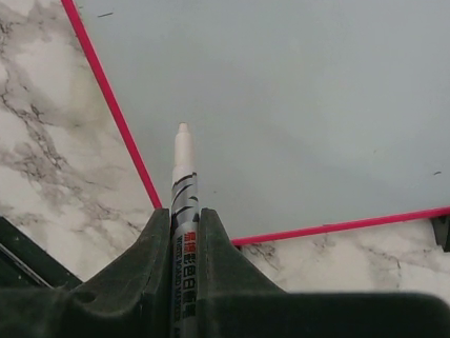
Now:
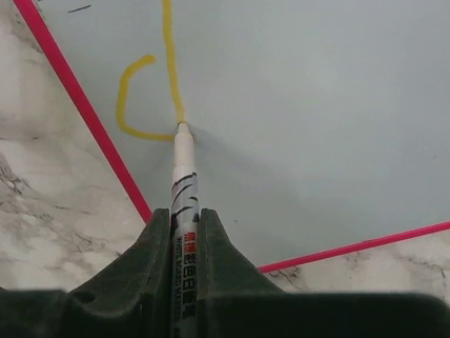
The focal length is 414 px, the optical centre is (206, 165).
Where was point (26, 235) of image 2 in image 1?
[60, 202]
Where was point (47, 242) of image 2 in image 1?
[75, 209]
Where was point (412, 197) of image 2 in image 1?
[362, 186]
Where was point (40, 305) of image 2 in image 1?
on the gripper
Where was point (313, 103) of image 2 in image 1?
[271, 96]
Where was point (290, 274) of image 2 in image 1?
[266, 253]
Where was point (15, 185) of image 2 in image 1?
[56, 162]
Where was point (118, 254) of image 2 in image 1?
[129, 223]
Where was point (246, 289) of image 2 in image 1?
on the gripper
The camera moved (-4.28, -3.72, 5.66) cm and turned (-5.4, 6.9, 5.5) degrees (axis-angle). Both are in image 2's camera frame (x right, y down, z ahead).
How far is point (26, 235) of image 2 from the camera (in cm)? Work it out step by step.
Match in image 1: (60, 202)
Lens distortion: small
Corrected for the turn = (60, 202) rotated by (5.4, -6.9, -5.5) degrees = (5, 181)
Shift in y = 181 - 235 = -54 px
Pixels from centre = 181 - 165 = 16 px
Depth = (focal length * move down - pixels from centre * move ahead) / shift = (414 * (-3.72) - 16 * 5.66) / (-54) = (-1540.08 - 90.56) / (-54) = -1630.64 / (-54) = 30.2 cm
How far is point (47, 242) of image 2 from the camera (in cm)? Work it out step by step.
Match in image 1: (75, 209)
Lens distortion: small
Corrected for the turn = (75, 209) rotated by (5.4, -6.9, -5.5) degrees = (22, 186)
Shift in y = 186 - 242 = -56 px
Pixels from centre = 186 - 165 = 21 px
Depth = (focal length * move down - pixels from centre * move ahead) / shift = (414 * (-3.72) - 21 * 5.66) / (-56) = (-1540.08 - 118.86) / (-56) = -1658.94 / (-56) = 29.6 cm
